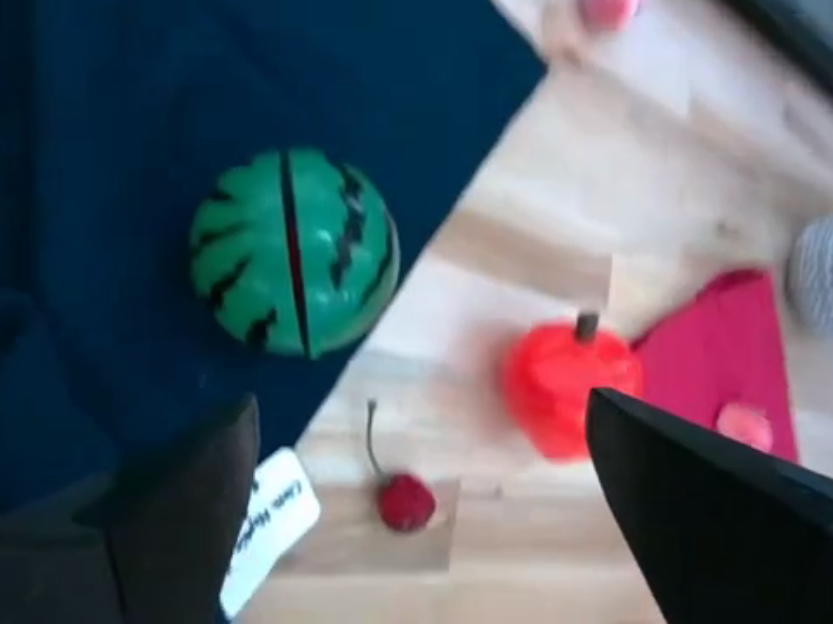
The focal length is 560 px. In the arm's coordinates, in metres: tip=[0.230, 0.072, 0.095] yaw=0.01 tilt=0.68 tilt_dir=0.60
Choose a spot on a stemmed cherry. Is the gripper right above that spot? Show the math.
Stemmed cherry: pixel (406, 500)
Going straight down, the gripper lands at: (239, 376)
Gap right in the image ≈ 0.061 m
Gap up in the image ≈ -0.051 m
Image right, in the arm's axes = (cos(yaw), sin(yaw)) = (cos(0.01), sin(0.01)) = (1.000, 0.010)
Image up, in the arm's axes = (-sin(yaw), cos(yaw)) = (-0.010, 1.000)
Move = gap right × image right + gap up × image up = 0.061 × (1.000, 0.010) + (-0.051) × (-0.010, 1.000) = (0.062, -0.050) m
New position = tip + move = (0.230, 0.072) + (0.062, -0.050) = (0.292, 0.022) m
Length of the move = √(0.062² + (-0.050)²) = 0.080 m
Lined up (within 0.02 m)? 0.080 ≥ 0.02, so no
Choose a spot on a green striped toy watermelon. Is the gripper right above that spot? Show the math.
Green striped toy watermelon: pixel (295, 253)
Going straight down, the gripper lands at: (239, 376)
Gap right in the image ≈ -0.004 m
Gap up in the image ≈ 0.036 m
Image right, in the arm's axes = (cos(yaw), sin(yaw)) = (cos(0.01), sin(0.01)) = (1.000, 0.010)
Image up, in the arm's axes = (-sin(yaw), cos(yaw)) = (-0.010, 1.000)
Move = gap right × image right + gap up × image up = -0.004 × (1.000, 0.010) + 0.036 × (-0.010, 1.000) = (-0.004, 0.036) m
New position = tip + move = (0.230, 0.072) + (-0.004, 0.036) = (0.226, 0.108) m
Length of the move = √((-0.004)² + 0.036²) = 0.036 m
Lined up (within 0.02 m)? 0.036 ≥ 0.02, so no
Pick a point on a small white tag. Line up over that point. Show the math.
Small white tag: pixel (262, 527)
Going straight down, the gripper lands at: (239, 376)
Gap right in the image ≈ 0.006 m
Gap up in the image ≈ -0.053 m
Image right, in the arm's axes = (cos(yaw), sin(yaw)) = (cos(0.01), sin(0.01)) = (1.000, 0.010)
Image up, in the arm's axes = (-sin(yaw), cos(yaw)) = (-0.010, 1.000)
Move = gap right × image right + gap up × image up = 0.006 × (1.000, 0.010) + (-0.053) × (-0.010, 1.000) = (0.007, -0.053) m
New position = tip + move = (0.230, 0.072) + (0.007, -0.053) = (0.237, 0.019) m
Length of the move = √(0.007² + (-0.053)²) = 0.053 m
Already lined up (within 0.02 m)? 0.053 ≥ 0.02, so no
